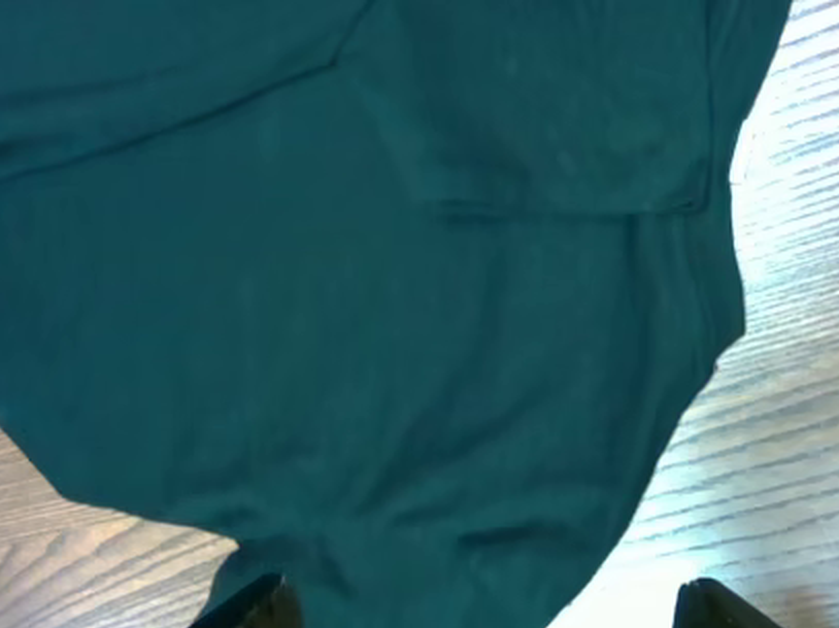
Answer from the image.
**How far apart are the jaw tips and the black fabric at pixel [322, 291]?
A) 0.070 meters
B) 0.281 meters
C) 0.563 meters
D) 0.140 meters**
B

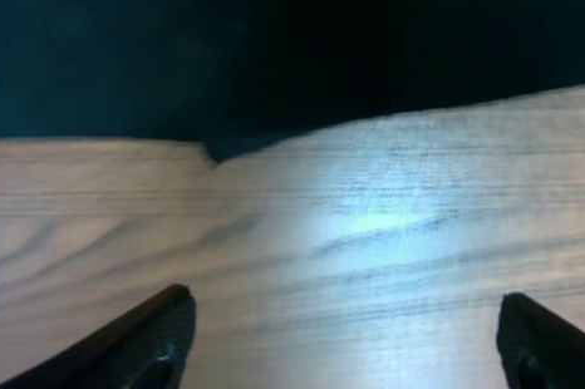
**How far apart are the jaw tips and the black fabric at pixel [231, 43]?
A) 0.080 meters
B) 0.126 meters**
A

